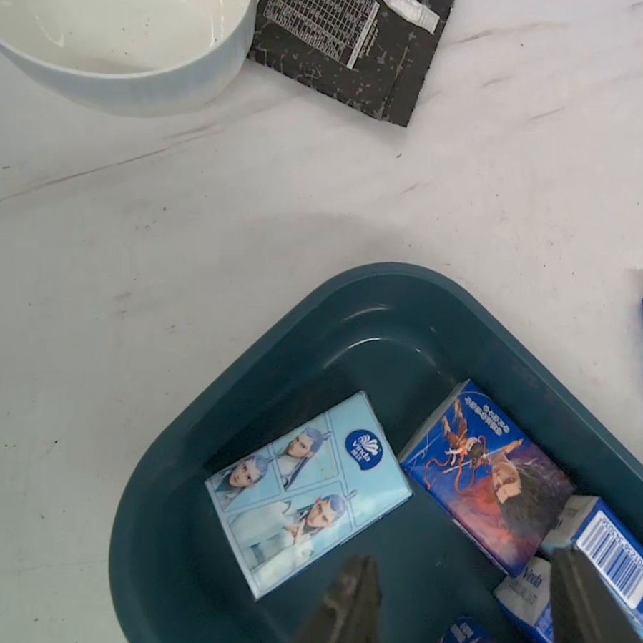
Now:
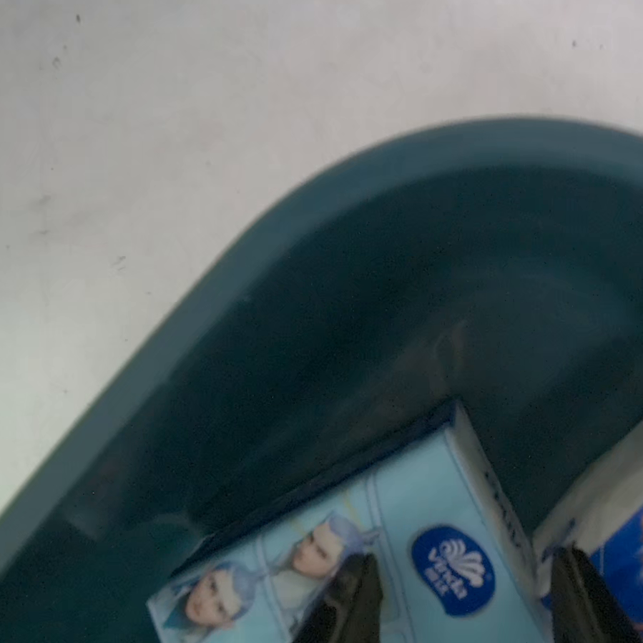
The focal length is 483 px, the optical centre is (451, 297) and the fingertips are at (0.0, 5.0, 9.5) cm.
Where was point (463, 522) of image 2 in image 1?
[369, 427]
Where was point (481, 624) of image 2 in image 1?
[376, 472]
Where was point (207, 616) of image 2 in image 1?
[241, 482]
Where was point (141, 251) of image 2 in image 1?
[186, 323]
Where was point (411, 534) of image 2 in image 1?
[345, 434]
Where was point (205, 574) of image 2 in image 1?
[240, 463]
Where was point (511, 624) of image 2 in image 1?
[389, 470]
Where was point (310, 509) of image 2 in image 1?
[297, 428]
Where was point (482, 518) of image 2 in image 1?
[377, 425]
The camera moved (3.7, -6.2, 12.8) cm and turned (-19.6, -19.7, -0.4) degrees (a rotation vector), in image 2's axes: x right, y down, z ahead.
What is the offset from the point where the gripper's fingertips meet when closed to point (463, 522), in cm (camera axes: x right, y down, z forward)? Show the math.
Same point in image 1: (369, 427)
Lens distortion: small
Without the rotation = (369, 427) rotated by (19.6, 19.7, 0.4) degrees = (538, 257)
Shift in y = 257 - 522 = -265 px
Pixels from centre = 257 - 297 = -40 px
Depth = (focal length * move down - pixels from centre * move ahead) / shift = (483 * (-6.2) - (-40) * 12.8) / (-265) = (-2994.6 - (-512)) / (-265) = -2482.6 / (-265) = 9.4 cm
Right of the camera: about 0.2 cm
Down from the camera: about 4.1 cm
Offset = (right, down, depth) - fingertips = (0.2, 4.1, 9.4) - (0.0, 5.0, 9.5) = (0.2, -0.9, -0.1) cm
Is that point where the fingertips would close? yes
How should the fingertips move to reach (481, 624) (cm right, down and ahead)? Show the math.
Same point in image 1: (376, 472)
Lens distortion: small
Without the rotation = (376, 472) rotated by (19.6, 19.7, 0.4) degrees = (544, 299)
Shift in y = 299 - 624 = -325 px
Pixels from centre = 299 - 297 = 2 px
Depth = (focal length * move down - pixels from centre * move ahead) / shift = (483 * (-6.2) - 2 * 12.8) / (-325) = (-2994.6 - 25.6) / (-325) = -3020.2 / (-325) = 9.3 cm
Right of the camera: about 0.6 cm
Down from the camera: about 5.9 cm
Offset = (right, down, depth) - fingertips = (0.6, 5.9, 9.3) - (0.0, 5.0, 9.5) = (0.6, 0.9, -0.2) cm
Is that point where the fingertips would close? yes
